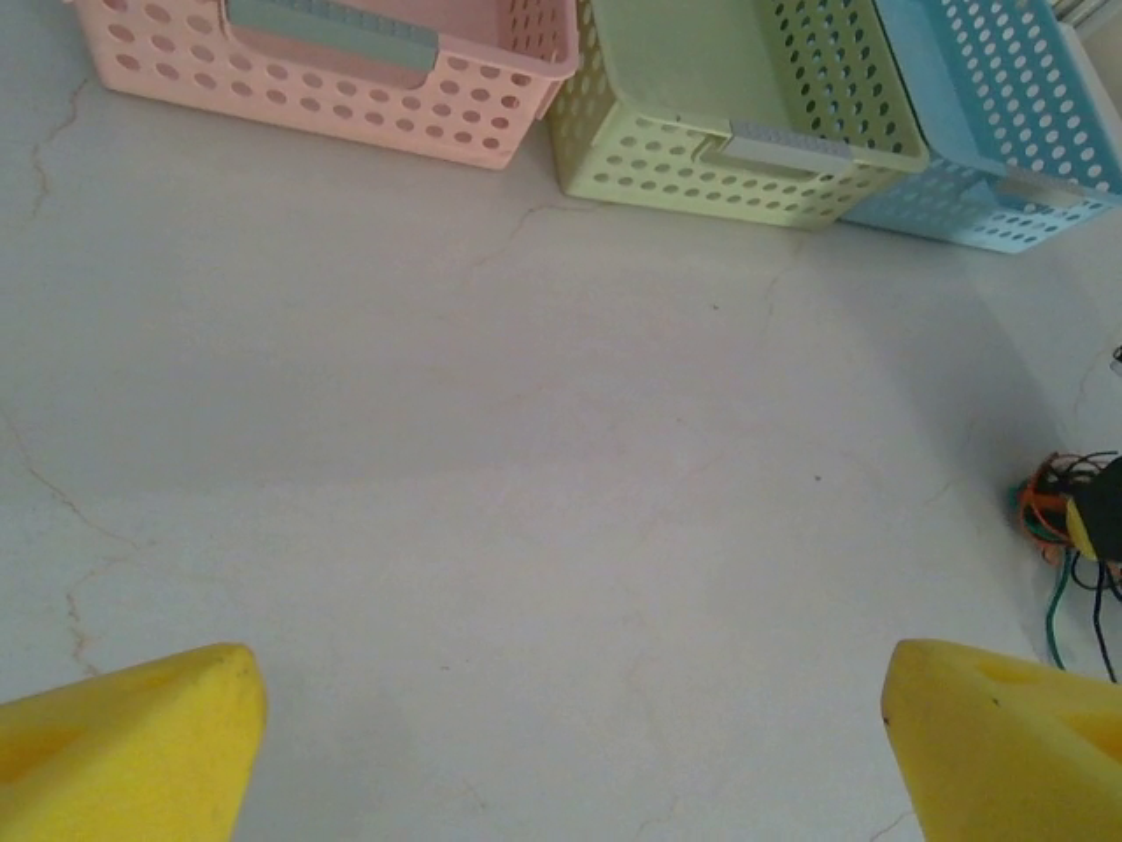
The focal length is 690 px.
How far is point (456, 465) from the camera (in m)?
0.310
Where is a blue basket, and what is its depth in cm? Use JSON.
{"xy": [984, 83], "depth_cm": 57.0}
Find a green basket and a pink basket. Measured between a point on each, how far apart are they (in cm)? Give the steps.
Green basket: pixel (749, 83), depth ≈ 48.2 cm
Pink basket: pixel (172, 51), depth ≈ 28.3 cm
Offset in the image plane ≈ 30.5 cm
Depth offset = 48.2 - 28.3 = 19.9 cm
Distance = sqrt(offset in the image plane^2 + depth offset^2) = sqrt(30.5^2 + 19.9^2) = 36.4 cm
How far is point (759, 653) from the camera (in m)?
0.334
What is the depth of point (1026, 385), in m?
0.489
